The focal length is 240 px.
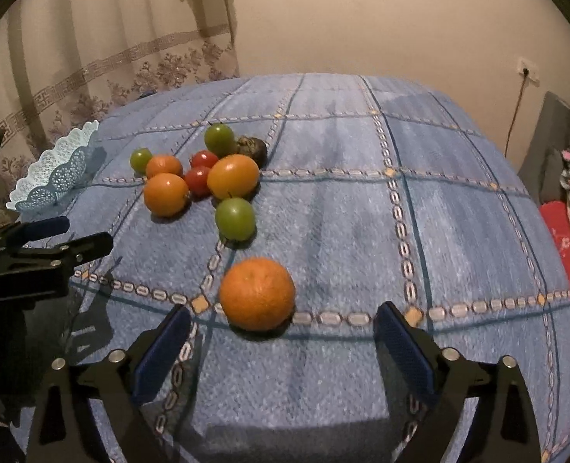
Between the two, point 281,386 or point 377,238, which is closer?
point 281,386

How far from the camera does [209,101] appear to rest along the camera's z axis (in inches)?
14.57

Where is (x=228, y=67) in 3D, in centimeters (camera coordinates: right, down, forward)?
(-28.2, -82.4, 96.3)

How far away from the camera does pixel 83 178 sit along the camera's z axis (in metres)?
0.262

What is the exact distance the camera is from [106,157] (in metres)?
0.290

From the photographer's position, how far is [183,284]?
147 millimetres

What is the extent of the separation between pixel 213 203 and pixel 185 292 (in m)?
0.082

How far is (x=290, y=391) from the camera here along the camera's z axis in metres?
0.100

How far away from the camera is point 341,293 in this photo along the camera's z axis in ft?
0.434

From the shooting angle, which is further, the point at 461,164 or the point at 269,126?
the point at 269,126

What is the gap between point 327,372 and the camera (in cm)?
10.5

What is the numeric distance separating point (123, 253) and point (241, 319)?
133 mm

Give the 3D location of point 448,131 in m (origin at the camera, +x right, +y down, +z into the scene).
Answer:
(0.215, -0.133, 0.241)

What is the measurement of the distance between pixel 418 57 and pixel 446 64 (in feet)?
0.476

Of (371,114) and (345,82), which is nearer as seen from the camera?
(371,114)

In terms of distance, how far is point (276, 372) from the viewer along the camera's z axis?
108mm

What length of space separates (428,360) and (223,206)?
0.476 feet

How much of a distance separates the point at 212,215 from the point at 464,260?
191 millimetres

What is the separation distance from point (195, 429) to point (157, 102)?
1.894ft

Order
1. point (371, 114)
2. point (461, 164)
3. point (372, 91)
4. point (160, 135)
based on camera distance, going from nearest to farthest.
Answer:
point (461, 164), point (371, 114), point (160, 135), point (372, 91)

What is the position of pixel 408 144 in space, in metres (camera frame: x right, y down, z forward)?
(0.133, -0.095, 0.220)

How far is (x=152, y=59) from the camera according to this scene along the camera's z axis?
54.1 centimetres

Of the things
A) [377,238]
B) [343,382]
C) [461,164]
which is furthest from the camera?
[461,164]
